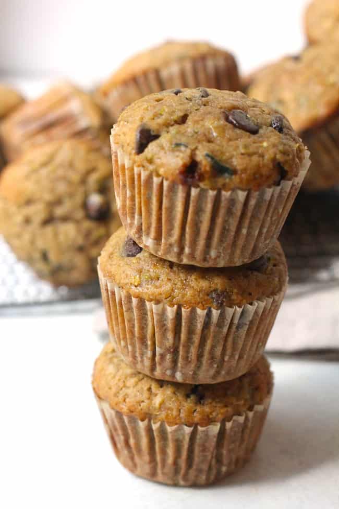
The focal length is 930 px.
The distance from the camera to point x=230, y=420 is 36 cm.
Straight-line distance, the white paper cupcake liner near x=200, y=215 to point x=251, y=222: 2 cm.
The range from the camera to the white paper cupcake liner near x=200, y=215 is 31 cm.
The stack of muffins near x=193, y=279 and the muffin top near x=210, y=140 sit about 5 cm from each other.
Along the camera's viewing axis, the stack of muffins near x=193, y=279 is 33 cm out.
